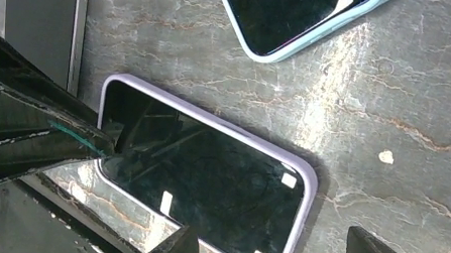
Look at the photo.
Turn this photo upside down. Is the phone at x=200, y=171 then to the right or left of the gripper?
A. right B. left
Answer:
A.
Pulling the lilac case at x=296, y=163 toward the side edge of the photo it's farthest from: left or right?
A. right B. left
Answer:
B.
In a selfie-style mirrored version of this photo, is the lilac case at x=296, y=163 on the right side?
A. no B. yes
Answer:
A.
